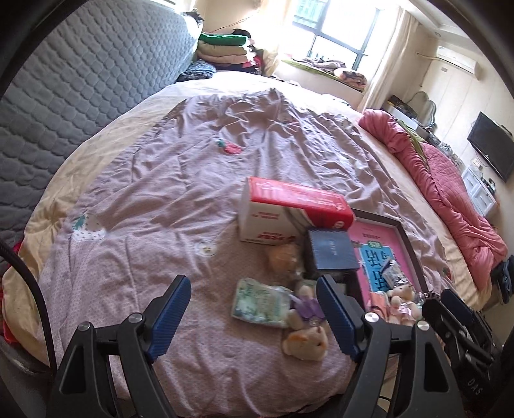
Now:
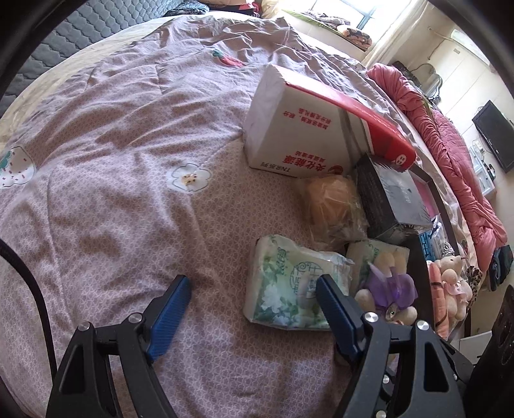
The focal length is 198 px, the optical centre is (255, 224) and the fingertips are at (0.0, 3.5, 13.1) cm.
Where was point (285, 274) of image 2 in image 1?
[251, 296]
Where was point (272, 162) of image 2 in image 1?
[252, 238]
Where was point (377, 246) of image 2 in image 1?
[310, 283]
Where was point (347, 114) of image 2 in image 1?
[288, 209]
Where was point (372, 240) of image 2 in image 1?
[306, 279]
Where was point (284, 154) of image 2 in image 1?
[257, 234]
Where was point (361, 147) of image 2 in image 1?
[304, 224]
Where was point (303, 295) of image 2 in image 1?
[260, 306]
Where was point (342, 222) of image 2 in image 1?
[288, 271]
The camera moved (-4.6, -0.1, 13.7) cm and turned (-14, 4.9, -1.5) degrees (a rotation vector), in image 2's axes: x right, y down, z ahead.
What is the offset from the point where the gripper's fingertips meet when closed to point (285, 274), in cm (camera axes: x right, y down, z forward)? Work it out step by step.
In image 1: (251, 296)
Lens distortion: small
Corrected for the turn = (251, 296) rotated by (14, -4.9, 1.5) degrees = (233, 245)
Disparity in x = 233 - 285 = -52 px
Pixels from centre = 233 - 255 = -22 px
Depth = (focal length · move right - pixels from centre · move ahead) / disparity = (198 · (-4.6) - (-22) · 13.7) / (-52) = (-910.8 - (-301.4)) / (-52) = -609.4 / (-52) = 11.7 cm
Right of the camera = (x - centre x) · depth / focal length = (285 - 255) · 11.7 / 198 = 1.8 cm
Down from the camera = (y - centre y) · depth / focal length = (274 - 224) · 11.7 / 198 = 3.0 cm
Offset = (right, down, depth) - fingertips = (1.8, 3.0, 11.7) - (0.0, 3.5, 13.1) = (1.8, -0.5, -1.4) cm
Would the fingertips close on that exact spot? yes
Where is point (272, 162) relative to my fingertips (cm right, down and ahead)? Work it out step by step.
In image 1: (252, 238)
Lens distortion: small
Corrected for the turn = (252, 238) rotated by (14, -4.9, 1.5) degrees = (235, 189)
Disparity in x = 235 - 272 = -37 px
Pixels from centre = 235 - 255 = -20 px
Depth = (focal length · move right - pixels from centre · move ahead) / disparity = (198 · (-4.6) - (-20) · 13.7) / (-37) = (-910.8 - (-274)) / (-37) = -636.8 / (-37) = 17.2 cm
Right of the camera ≈ 1.6 cm
Down from the camera ≈ -5.6 cm
Offset = (right, down, depth) - fingertips = (1.6, -5.6, 17.2) - (0.0, 3.5, 13.1) = (1.6, -9.1, 4.1) cm
Would the fingertips close on that exact spot? no
